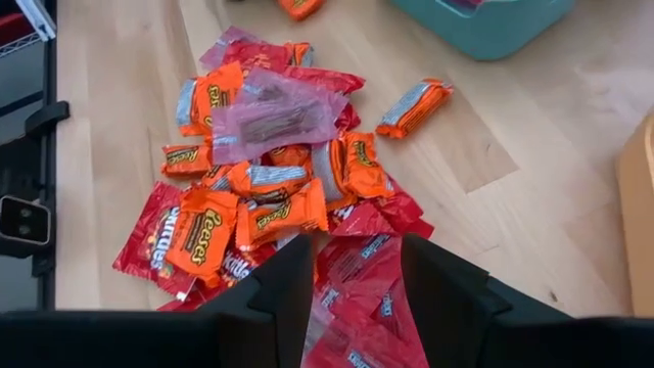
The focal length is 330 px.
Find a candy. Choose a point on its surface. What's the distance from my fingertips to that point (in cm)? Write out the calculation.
Where the fingertips would meet: pixel (361, 243), depth ≈ 10.9 cm
Candy: pixel (427, 95), depth ≈ 28.7 cm
Ahead = object depth - fingertip depth = 28.7 - 10.9 = 17.8 cm
Right of the fingertips ≈ 7.5 cm
Down from the fingertips ≈ -9.8 cm
Straight-line distance = √(ahead² + right² + down²) = √(17.8² + 7.5² + (-9.8)²) = 21.7 cm
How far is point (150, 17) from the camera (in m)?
0.445
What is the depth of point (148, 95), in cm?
38.6
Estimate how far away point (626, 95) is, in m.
0.273
